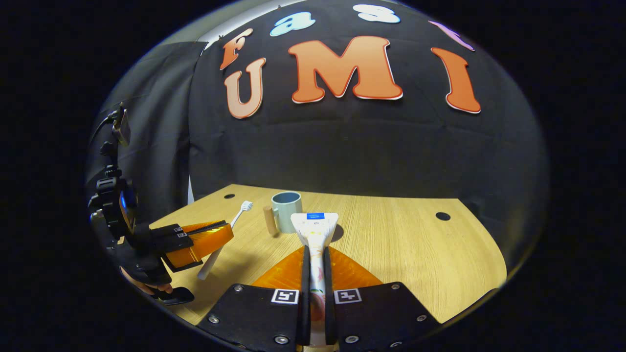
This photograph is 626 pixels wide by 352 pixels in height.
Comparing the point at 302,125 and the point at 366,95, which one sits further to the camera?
the point at 302,125

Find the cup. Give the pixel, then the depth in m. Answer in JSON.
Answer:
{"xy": [286, 210], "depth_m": 0.350}

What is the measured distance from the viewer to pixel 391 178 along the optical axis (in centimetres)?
48.7

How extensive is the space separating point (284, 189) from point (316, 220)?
1.798 ft

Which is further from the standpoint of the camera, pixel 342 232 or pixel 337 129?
pixel 337 129

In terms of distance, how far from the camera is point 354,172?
53.0 centimetres

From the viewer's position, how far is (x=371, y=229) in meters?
0.363

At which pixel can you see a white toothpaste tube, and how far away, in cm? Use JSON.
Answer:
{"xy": [315, 227], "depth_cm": 15.2}

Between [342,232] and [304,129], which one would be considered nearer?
[342,232]

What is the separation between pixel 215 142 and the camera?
702 millimetres

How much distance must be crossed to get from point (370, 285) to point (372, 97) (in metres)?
0.479

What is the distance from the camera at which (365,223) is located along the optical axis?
39.3cm

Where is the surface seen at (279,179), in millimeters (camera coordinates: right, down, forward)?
(-160, -6, 678)

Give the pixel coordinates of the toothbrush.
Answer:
(234, 220)

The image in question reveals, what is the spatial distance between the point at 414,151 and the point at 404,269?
376 mm

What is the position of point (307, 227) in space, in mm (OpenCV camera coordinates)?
(-8, 54, 153)

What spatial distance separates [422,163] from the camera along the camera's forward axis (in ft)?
1.353

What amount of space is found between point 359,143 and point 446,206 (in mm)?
394

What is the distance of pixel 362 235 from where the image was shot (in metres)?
0.343

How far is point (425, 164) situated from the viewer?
1.343ft
